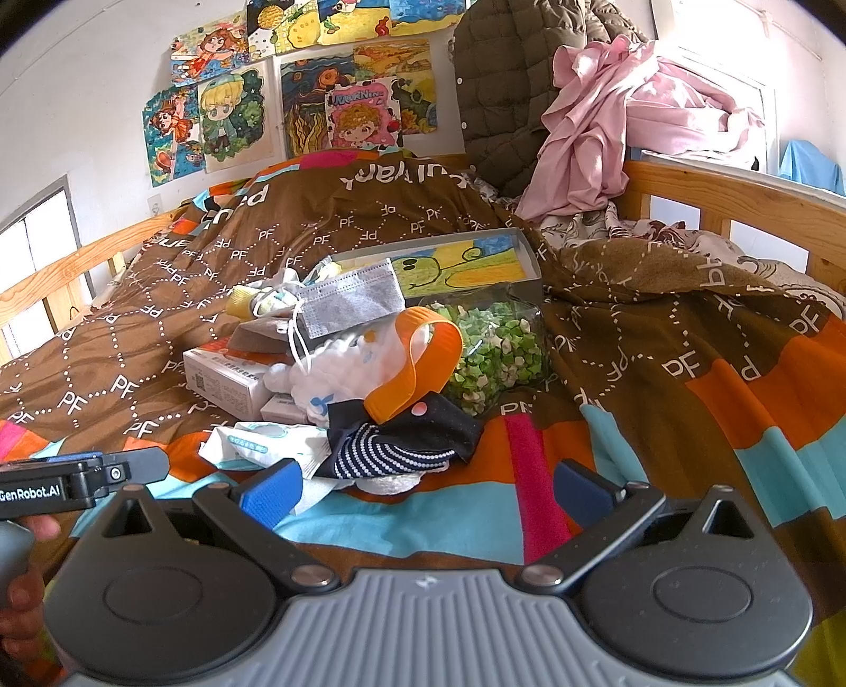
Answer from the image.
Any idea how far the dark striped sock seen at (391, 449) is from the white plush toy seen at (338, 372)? about 10.0 cm
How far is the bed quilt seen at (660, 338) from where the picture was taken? about 28.6 cm
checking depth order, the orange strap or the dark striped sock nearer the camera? the dark striped sock
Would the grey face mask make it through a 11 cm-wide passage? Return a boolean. true
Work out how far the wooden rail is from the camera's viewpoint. about 33.4 cm
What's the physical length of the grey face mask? about 9.2 cm
